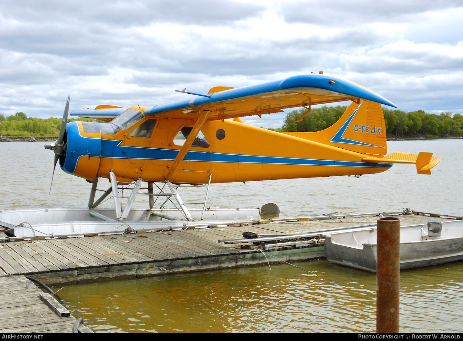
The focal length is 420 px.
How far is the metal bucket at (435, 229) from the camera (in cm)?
853.1
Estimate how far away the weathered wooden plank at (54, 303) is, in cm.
431.6
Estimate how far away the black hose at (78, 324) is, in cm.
383.0
